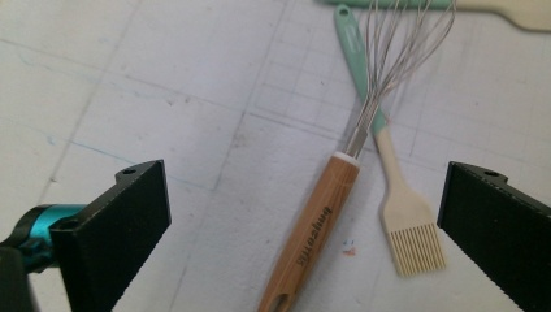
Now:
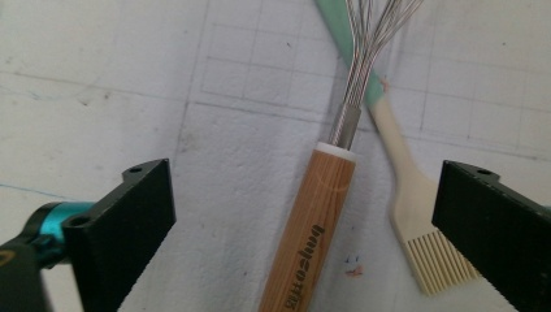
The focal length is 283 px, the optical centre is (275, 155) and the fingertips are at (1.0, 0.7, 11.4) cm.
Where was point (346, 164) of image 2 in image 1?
[352, 168]
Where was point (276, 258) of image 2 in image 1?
[293, 229]
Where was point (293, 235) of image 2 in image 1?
[309, 212]
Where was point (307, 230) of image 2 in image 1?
[320, 209]
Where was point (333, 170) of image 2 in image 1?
[343, 171]
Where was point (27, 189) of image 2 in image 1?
[119, 157]
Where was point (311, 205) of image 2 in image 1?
[324, 192]
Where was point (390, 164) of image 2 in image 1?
[385, 177]
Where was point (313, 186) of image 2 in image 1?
[328, 179]
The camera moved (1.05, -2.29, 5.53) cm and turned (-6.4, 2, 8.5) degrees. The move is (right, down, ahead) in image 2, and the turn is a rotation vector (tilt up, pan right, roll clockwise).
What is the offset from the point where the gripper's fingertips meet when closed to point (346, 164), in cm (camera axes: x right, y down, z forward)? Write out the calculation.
Match in image 1: (352, 168)
Lens distortion: small
With the camera's turn undone = (352, 168) rotated by (6.4, -2, -8.5) degrees = (340, 126)
Disparity in y = 126 - 164 = -38 px
Pixels from centre = 126 - 155 = -29 px
Depth = (focal length × move down - pixels from centre × move ahead) / disparity = (283 × (-2.29) - (-29) × 5.53) / (-38) = (-648.07 - (-160.37)) / (-38) = -487.7 / (-38) = 12.8 cm
Right of the camera = (x - centre x) × depth / focal length = (346 - 275) × 12.8 / 283 = 3.2 cm
Down from the camera = (y - centre y) × depth / focal length = (164 - 155) × 12.8 / 283 = 0.4 cm
Offset = (right, down, depth) - fingertips = (3.2, 0.4, 12.8) - (1.0, 0.7, 11.4) = (2.2, -0.3, 1.4) cm
Between the fingers? maybe
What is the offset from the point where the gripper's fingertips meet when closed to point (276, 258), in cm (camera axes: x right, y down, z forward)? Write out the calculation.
Match in image 1: (293, 229)
Lens distortion: small
With the camera's turn undone = (293, 229) rotated by (6.4, -2, -8.5) degrees = (291, 193)
Disparity in y = 193 - 258 = -65 px
Pixels from centre = 193 - 155 = 38 px
Depth = (focal length × move down - pixels from centre × move ahead) / disparity = (283 × (-2.29) - 38 × 5.53) / (-65) = (-648.07 - 210.14) / (-65) = -858.21 / (-65) = 13.2 cm
Right of the camera = (x - centre x) × depth / focal length = (276 - 275) × 13.2 / 283 = 0.0 cm
Down from the camera = (y - centre y) × depth / focal length = (258 - 155) × 13.2 / 283 = 4.8 cm
Offset = (right, down, depth) - fingertips = (0.0, 4.8, 13.2) - (1.0, 0.7, 11.4) = (-1.0, 4.1, 1.8) cm
Between the fingers? no
